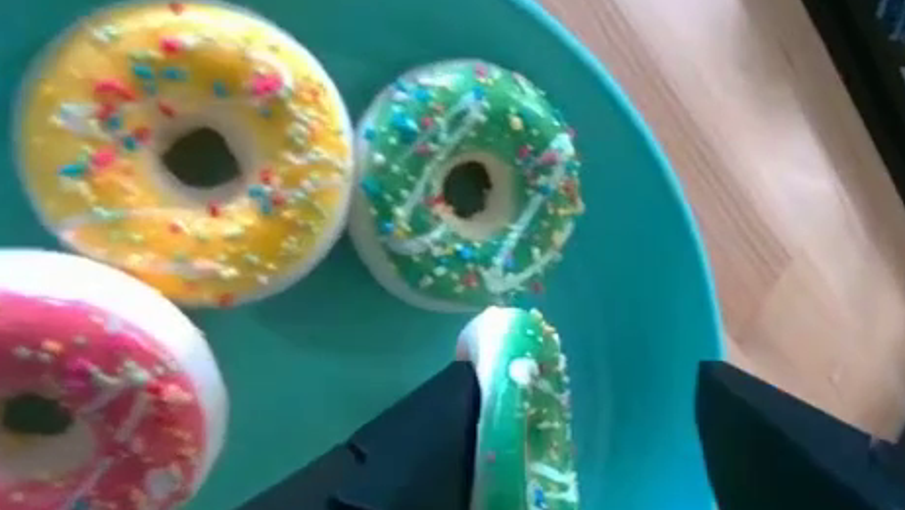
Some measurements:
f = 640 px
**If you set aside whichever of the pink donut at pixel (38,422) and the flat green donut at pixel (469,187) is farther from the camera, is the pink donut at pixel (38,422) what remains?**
Yes

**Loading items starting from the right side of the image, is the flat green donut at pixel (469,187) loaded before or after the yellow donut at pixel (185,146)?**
Before

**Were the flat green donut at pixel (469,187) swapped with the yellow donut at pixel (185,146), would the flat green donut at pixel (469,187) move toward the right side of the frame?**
No

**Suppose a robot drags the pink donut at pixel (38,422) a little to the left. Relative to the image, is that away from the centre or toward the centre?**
Away from the centre

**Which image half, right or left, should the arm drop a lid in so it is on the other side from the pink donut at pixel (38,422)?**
Right

